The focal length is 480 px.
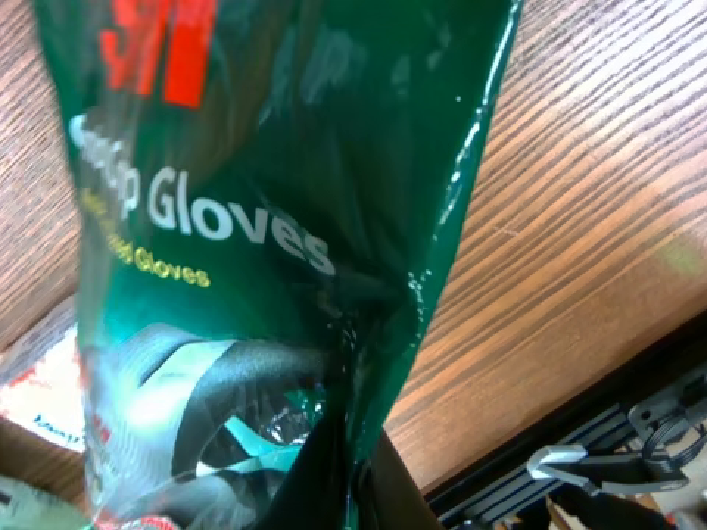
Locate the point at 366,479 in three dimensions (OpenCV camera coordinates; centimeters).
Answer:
(0.2, 3.1, 6.8)

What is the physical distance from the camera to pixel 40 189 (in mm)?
162

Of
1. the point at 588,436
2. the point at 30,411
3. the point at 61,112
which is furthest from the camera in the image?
the point at 588,436

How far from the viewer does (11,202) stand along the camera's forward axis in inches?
6.36

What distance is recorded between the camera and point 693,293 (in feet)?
0.958

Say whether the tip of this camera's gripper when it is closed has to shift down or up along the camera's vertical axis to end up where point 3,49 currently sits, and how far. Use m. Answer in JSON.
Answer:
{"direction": "up", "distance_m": 0.098}

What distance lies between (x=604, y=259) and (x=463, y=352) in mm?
90

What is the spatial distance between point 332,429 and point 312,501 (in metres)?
0.021

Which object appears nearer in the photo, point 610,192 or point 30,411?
point 30,411

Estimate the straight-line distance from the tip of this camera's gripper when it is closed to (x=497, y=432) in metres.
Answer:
0.259

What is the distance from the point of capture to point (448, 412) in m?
0.295

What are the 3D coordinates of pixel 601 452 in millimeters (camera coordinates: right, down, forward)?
(168, 127, 324)

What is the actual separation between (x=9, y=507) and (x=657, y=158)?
13.43 inches

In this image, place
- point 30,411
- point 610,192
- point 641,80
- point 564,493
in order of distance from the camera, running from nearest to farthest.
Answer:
point 30,411, point 641,80, point 610,192, point 564,493

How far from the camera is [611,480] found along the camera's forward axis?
329mm

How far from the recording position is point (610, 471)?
0.329 m

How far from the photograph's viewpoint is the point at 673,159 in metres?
0.227

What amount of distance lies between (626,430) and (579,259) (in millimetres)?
147

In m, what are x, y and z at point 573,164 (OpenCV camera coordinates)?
(0.098, -0.045, 0.214)

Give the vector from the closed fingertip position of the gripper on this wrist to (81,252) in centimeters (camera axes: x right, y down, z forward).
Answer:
(-9.9, -3.9, 7.9)

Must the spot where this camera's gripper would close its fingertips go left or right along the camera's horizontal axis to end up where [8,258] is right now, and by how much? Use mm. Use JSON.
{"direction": "left", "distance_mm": 125}

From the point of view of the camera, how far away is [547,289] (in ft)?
0.839

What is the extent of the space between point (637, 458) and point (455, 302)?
0.205 metres

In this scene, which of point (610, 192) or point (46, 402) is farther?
point (610, 192)

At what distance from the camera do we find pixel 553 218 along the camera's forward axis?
0.228 metres

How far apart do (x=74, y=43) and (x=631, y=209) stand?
0.245 meters

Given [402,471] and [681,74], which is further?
[681,74]
